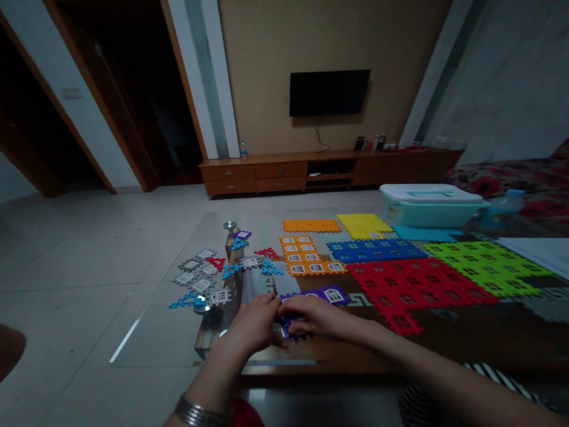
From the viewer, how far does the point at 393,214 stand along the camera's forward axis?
0.739 m

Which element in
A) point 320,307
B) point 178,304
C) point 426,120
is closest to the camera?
point 320,307

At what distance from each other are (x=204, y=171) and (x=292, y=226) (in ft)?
4.486

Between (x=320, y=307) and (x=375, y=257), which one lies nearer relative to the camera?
(x=320, y=307)

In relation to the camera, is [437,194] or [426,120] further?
[426,120]

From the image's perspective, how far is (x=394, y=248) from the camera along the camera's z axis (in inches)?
23.51

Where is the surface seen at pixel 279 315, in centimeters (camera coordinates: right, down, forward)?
(-1.1, 23.7, 33.8)

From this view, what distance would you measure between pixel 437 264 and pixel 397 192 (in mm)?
329

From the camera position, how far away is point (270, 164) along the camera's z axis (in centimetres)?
184.4

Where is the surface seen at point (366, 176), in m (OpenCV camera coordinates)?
(0.841, -0.511, 2.081)

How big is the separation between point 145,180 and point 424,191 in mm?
2792

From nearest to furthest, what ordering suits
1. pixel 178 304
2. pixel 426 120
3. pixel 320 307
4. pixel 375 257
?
pixel 320 307 < pixel 178 304 < pixel 375 257 < pixel 426 120

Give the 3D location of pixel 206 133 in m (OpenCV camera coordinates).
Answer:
(-0.786, -1.081, 1.792)

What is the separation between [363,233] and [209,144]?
1.905m

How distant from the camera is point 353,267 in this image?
509mm

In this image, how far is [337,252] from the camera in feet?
1.861

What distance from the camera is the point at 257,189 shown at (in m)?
1.991

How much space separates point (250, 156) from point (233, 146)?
0.746 ft

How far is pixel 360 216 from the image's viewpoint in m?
0.777

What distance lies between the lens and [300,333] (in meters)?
0.328

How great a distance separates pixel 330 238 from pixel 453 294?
30.2 cm

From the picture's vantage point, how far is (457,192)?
0.719 metres

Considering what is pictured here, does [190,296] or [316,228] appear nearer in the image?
[190,296]
